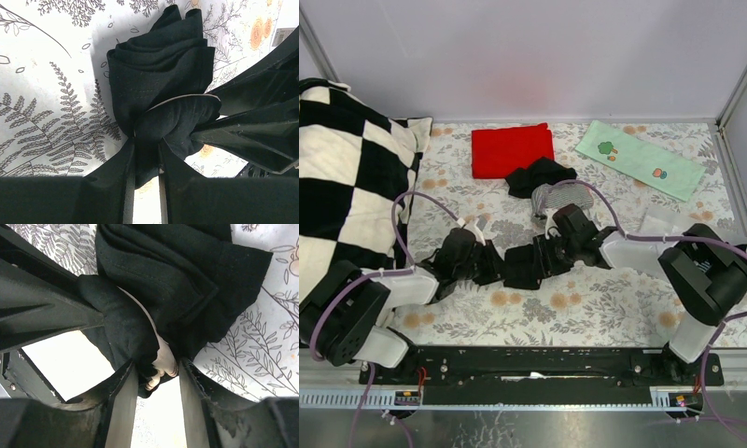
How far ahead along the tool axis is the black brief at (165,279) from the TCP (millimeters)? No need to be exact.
The black brief at (165,279) is 18 mm ahead.
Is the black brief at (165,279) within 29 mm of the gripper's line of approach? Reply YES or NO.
NO
